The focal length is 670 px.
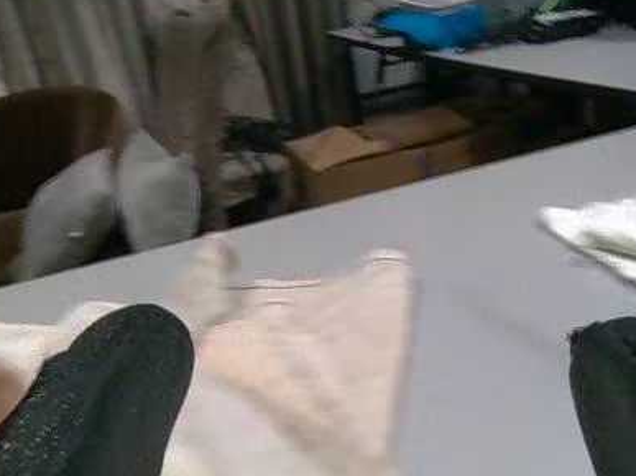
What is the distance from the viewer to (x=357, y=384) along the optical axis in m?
0.386

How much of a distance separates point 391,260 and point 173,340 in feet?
1.370

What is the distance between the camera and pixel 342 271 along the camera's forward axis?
551 mm

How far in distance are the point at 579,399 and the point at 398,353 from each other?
0.328 metres

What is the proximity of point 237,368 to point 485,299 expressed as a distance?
7.68 inches

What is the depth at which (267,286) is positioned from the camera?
1.732ft

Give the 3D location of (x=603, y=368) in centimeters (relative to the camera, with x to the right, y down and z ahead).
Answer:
(3.8, 1.7, 8.7)

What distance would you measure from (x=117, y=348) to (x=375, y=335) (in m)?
0.365

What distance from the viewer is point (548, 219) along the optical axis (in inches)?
22.47

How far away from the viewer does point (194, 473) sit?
0.913 feet

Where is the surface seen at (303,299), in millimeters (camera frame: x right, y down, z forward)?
(-11, 46, 488)

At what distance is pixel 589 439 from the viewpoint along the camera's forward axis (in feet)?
0.310

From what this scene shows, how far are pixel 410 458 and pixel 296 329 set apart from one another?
122 mm

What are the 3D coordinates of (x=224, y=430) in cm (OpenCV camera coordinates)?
(-4.2, 8.7, 29.5)

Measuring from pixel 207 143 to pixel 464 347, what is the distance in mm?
976

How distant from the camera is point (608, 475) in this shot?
0.087 metres

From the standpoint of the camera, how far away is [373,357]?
0.414m

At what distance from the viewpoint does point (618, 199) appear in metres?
0.597
